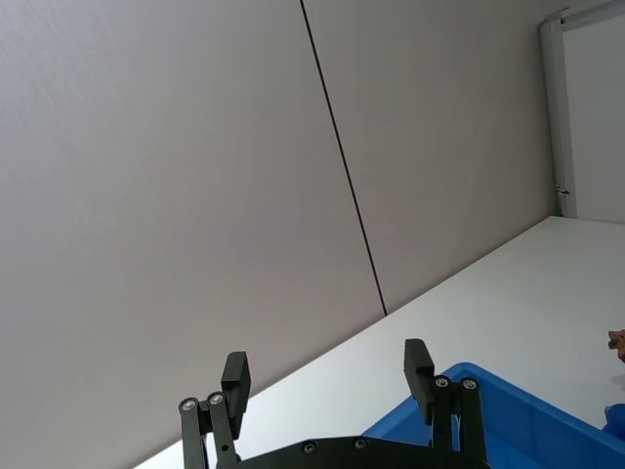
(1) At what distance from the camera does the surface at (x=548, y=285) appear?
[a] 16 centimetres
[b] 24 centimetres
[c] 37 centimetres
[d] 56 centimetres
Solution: d
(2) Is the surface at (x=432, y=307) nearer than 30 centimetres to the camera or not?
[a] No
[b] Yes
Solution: a
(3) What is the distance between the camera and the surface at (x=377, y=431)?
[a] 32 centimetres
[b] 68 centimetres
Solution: a
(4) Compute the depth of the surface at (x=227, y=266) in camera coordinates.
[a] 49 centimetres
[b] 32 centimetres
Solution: a
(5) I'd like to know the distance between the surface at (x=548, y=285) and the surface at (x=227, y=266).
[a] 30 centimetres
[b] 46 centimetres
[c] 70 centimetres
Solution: b
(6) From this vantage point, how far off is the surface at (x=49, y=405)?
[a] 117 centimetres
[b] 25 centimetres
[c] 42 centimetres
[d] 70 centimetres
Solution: c
